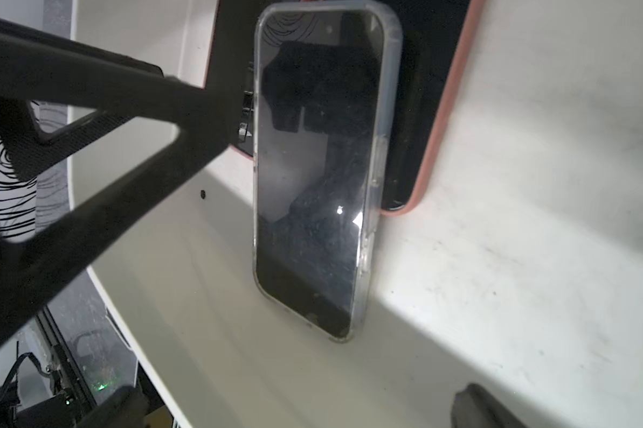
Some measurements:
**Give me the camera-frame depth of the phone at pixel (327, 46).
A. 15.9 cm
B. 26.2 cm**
A

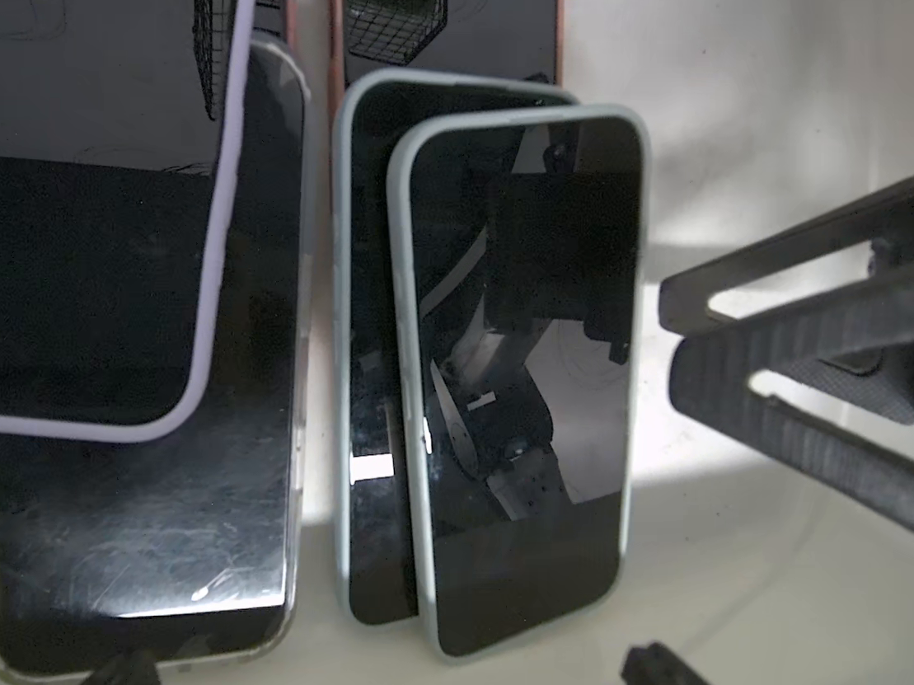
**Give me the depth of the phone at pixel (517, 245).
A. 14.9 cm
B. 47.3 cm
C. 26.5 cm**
A

